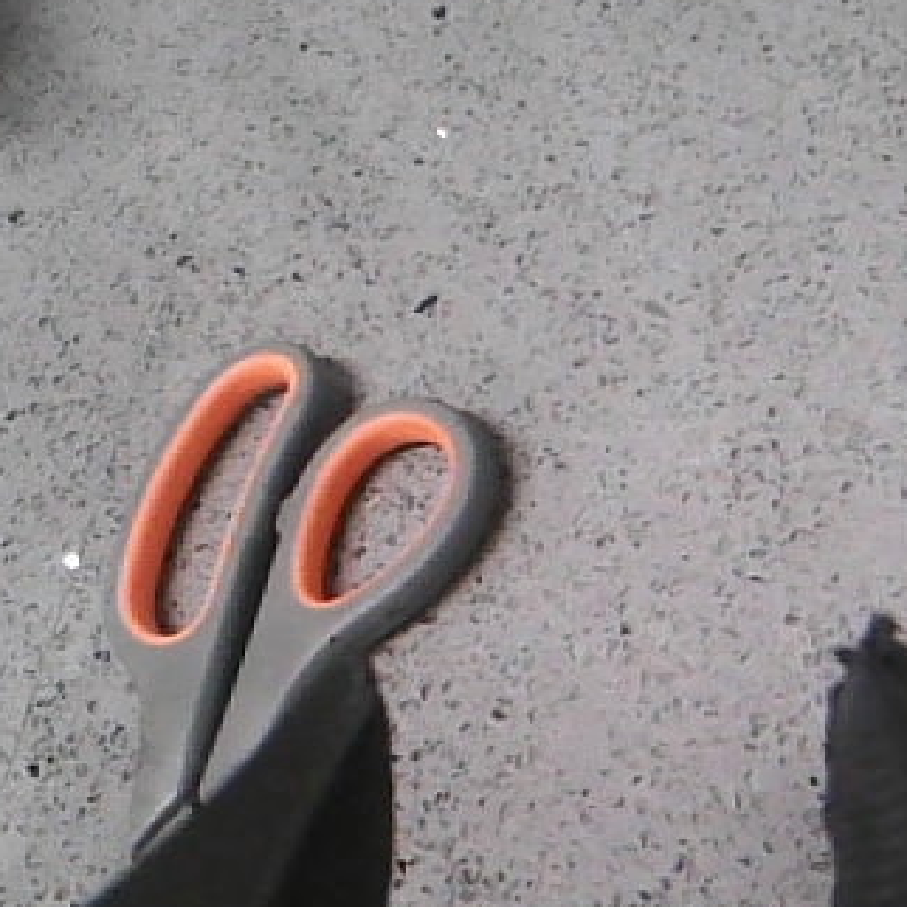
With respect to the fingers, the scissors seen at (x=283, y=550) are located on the left.
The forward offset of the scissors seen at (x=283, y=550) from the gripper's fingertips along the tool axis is 5.8 inches.
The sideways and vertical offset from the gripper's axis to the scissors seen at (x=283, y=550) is 2.5 inches left and 2.2 inches down.
